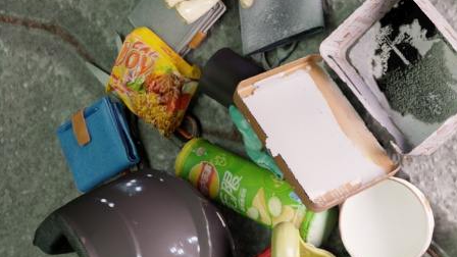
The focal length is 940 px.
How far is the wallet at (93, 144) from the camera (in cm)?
133.7
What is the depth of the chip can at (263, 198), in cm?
119.9
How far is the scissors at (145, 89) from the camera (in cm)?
132.1
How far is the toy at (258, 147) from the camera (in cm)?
115.5
